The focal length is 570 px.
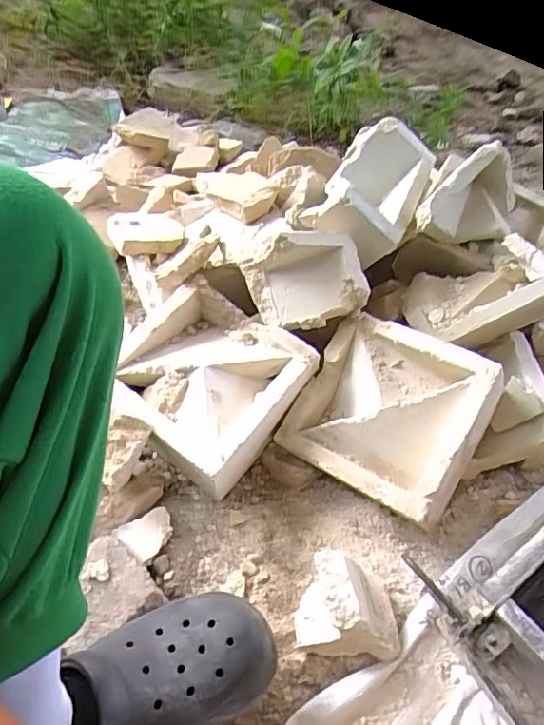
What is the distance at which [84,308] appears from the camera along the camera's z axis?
0.293 metres

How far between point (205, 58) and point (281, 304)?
2.963 ft

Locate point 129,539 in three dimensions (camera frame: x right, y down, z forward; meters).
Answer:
(-0.155, 0.193, 0.617)

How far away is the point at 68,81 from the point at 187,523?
1.119 meters

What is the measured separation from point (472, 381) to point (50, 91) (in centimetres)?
112.4

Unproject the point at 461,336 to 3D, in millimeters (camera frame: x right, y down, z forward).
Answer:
(235, -32, 701)

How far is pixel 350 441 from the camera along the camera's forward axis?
66.7cm

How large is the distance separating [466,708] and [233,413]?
0.373m

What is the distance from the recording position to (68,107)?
4.099ft

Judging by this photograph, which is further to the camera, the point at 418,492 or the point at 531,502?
the point at 531,502

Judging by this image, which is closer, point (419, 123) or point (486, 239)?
point (486, 239)

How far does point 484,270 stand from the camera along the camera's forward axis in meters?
0.765

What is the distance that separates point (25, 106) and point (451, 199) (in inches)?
37.94

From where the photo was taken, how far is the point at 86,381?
310mm

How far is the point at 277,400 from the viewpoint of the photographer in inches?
25.54

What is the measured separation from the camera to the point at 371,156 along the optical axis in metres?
0.785

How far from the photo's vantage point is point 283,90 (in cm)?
121.8

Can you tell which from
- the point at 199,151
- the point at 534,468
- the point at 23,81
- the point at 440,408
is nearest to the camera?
the point at 440,408

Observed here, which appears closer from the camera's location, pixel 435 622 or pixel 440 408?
pixel 435 622

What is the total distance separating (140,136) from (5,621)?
36.10 inches

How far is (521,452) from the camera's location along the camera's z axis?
68.3 centimetres

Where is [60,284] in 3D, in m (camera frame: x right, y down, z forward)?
(-0.101, -0.038, 0.271)

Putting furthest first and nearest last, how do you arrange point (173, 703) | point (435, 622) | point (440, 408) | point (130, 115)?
1. point (130, 115)
2. point (440, 408)
3. point (435, 622)
4. point (173, 703)
